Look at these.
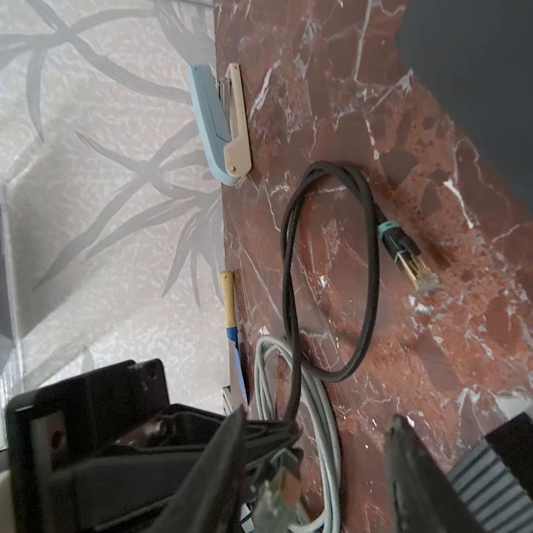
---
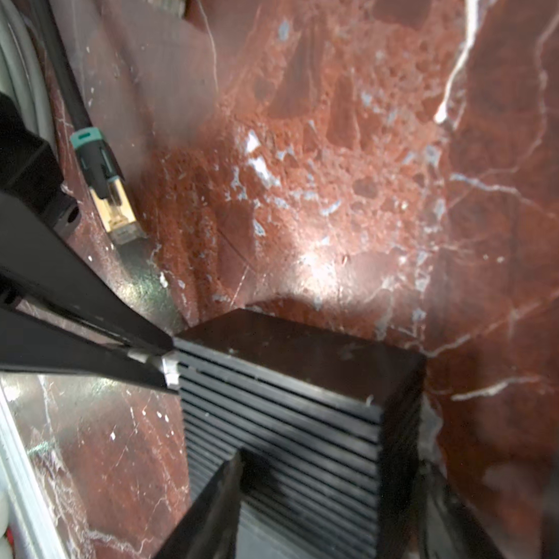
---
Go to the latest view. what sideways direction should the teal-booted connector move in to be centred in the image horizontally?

Right

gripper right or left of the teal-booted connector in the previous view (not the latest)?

Left

